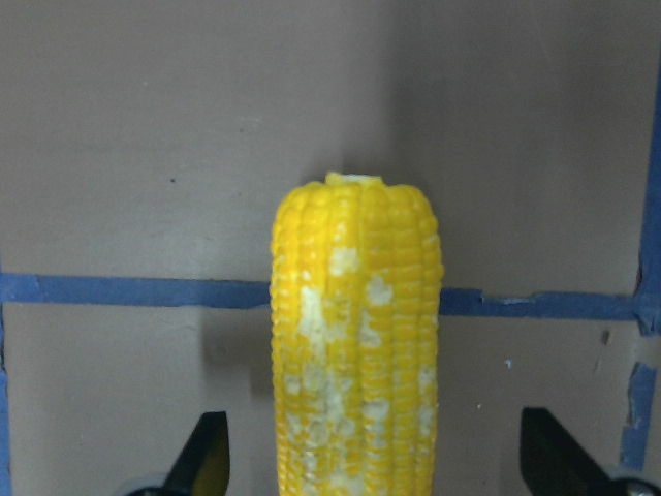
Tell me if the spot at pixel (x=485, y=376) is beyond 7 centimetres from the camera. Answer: Yes.
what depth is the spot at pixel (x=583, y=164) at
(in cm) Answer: The spot at pixel (x=583, y=164) sits about 16.9 centimetres away.
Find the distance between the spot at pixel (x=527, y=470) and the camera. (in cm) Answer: 14.2 centimetres.
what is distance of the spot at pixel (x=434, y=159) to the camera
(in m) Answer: It's about 0.167 metres away.
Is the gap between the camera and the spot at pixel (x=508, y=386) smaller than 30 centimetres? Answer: Yes.
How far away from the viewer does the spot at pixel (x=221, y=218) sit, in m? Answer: 0.168 metres from the camera.
